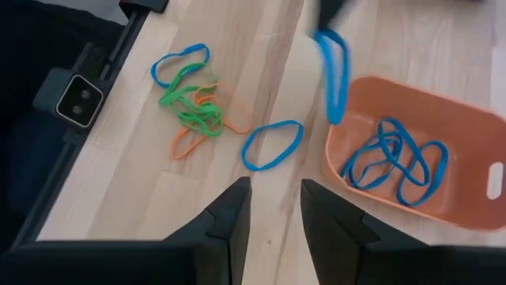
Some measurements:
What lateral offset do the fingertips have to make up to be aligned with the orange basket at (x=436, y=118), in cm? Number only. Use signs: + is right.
+16.7
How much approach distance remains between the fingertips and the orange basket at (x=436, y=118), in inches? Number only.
5.7
